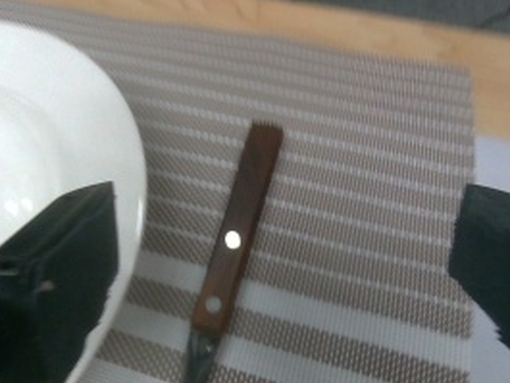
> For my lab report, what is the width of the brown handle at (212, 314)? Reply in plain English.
Around 1.3 cm, I'd say.
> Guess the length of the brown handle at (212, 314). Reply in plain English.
9.6 cm.
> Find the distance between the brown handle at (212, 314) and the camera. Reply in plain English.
About 15.7 cm.
